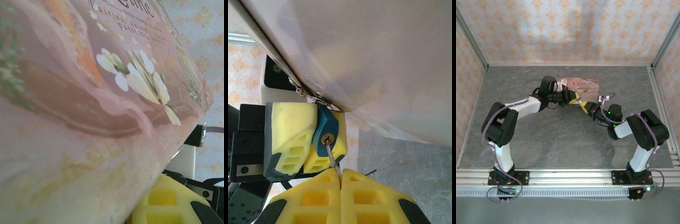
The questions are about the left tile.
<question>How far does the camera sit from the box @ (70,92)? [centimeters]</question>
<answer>5.9 cm.</answer>
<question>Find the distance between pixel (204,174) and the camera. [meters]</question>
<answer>0.645 m.</answer>
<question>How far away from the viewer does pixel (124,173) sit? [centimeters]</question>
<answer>6.0 cm.</answer>
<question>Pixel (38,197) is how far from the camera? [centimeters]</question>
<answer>4.4 cm.</answer>
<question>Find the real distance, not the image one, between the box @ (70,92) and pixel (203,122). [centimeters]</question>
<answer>63.8 cm.</answer>
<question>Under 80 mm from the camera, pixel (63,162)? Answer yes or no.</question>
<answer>Yes.</answer>
